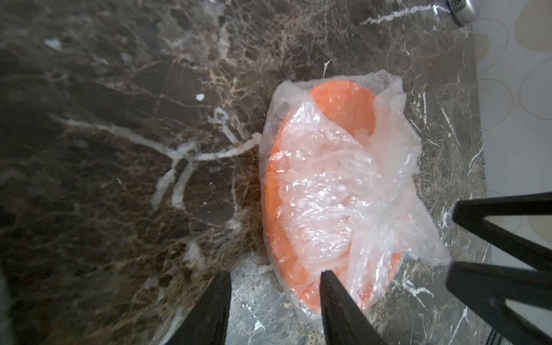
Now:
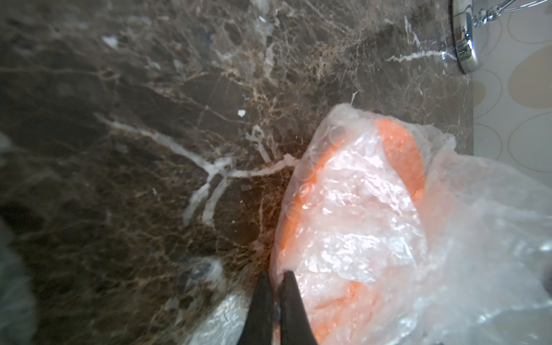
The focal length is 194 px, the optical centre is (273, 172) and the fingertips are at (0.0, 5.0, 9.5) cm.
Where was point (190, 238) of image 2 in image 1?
[162, 221]
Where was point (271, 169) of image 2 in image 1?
[240, 149]
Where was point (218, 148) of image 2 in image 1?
[179, 134]
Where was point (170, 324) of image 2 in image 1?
[152, 301]
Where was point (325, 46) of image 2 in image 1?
[286, 18]
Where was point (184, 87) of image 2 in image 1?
[136, 78]
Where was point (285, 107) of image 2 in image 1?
[248, 86]
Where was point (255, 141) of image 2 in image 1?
[218, 123]
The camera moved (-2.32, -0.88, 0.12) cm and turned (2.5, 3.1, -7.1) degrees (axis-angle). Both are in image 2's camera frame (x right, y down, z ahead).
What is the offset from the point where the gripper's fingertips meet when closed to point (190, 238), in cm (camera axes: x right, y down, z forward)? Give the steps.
Same point in image 1: (162, 221)
Lens distortion: small
With the camera's turn undone = (162, 221) rotated by (-2.5, -3.1, 7.1) degrees = (140, 216)
Disparity in x = 140 - 190 = -50 px
Pixels from centre = 140 - 273 = -133 px
Depth = (focal length * move right - pixels from centre * move ahead) / disparity = (194 * (-2.32) - (-133) * 0.12) / (-50) = (-450.08 - (-15.96)) / (-50) = -434.12 / (-50) = 8.7 cm
Right of the camera ~ -3.7 cm
Down from the camera ~ 2.8 cm
From the fingertips = (right, down, depth) - fingertips = (-3.7, 2.8, 8.7) - (0.0, 5.0, 9.5) = (-3.7, -2.2, -0.8) cm
Would the fingertips close on that exact spot? no
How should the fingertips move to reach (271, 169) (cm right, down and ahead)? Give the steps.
Same point in image 1: (240, 149)
Lens distortion: small
With the camera's turn undone = (240, 149) rotated by (-2.5, -3.1, 7.1) degrees = (232, 153)
Disparity in x = 232 - 271 = -39 px
Pixels from centre = 232 - 273 = -41 px
Depth = (focal length * move right - pixels from centre * move ahead) / disparity = (194 * (-2.32) - (-41) * 0.12) / (-39) = (-450.08 - (-4.92)) / (-39) = -445.16 / (-39) = 11.4 cm
Right of the camera = (x - centre x) * depth / focal length = (271 - 273) * 11.4 / 194 = -0.1 cm
Down from the camera = (y - centre y) * depth / focal length = (169 - 172) * 11.4 / 194 = -0.2 cm
From the fingertips = (right, down, depth) - fingertips = (-0.1, -0.2, 11.4) - (0.0, 5.0, 9.5) = (-0.1, -5.2, 1.9) cm
Would the fingertips close on that exact spot? no
